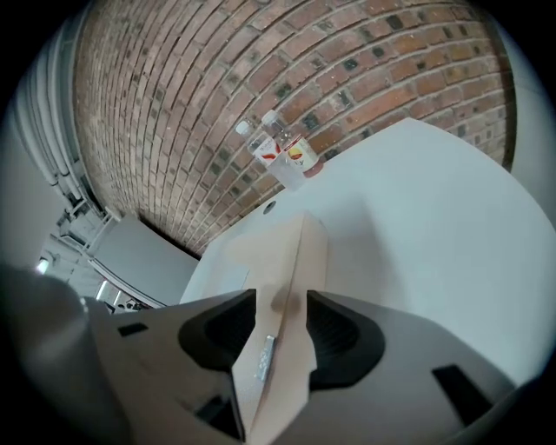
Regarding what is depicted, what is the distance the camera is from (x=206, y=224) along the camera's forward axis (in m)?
0.760

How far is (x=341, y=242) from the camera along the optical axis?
0.174 metres

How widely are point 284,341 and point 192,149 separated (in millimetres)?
601

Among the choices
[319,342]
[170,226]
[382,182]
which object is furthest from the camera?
[170,226]

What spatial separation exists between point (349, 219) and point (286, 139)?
9.90 inches

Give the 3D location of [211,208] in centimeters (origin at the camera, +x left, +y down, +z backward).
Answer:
(35.7, -8.9, -63.7)

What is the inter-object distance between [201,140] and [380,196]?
54.2 centimetres

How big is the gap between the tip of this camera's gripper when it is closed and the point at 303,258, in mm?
48

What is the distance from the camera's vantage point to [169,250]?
0.965 meters

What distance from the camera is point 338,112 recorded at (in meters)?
0.261

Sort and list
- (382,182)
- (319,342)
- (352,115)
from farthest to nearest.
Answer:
1. (352,115)
2. (382,182)
3. (319,342)

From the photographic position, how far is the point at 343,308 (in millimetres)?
70

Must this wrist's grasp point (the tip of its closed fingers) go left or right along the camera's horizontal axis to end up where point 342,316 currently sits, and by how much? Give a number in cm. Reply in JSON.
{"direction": "right", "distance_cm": 4.3}

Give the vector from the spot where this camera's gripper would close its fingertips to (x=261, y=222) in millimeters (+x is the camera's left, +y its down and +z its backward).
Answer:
(50, -60, -309)

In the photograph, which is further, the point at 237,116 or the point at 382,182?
the point at 237,116

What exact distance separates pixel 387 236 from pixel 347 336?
12.5 cm

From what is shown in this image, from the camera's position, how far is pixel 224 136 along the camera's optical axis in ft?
1.179

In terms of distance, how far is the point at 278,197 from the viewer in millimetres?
442

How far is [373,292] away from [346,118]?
0.392m

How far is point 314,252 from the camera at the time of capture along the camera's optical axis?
15.2 cm

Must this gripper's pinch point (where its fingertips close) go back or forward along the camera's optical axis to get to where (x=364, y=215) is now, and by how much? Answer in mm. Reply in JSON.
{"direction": "forward", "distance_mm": 63}

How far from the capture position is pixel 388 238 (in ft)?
0.414

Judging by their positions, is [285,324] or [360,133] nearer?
[285,324]

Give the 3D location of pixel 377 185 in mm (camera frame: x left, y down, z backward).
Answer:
(-155, -63, -176)

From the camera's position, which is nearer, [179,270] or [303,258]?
[303,258]

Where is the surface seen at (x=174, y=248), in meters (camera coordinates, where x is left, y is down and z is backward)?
(0.965, 0.209, -1.001)

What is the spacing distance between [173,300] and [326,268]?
1.306 meters
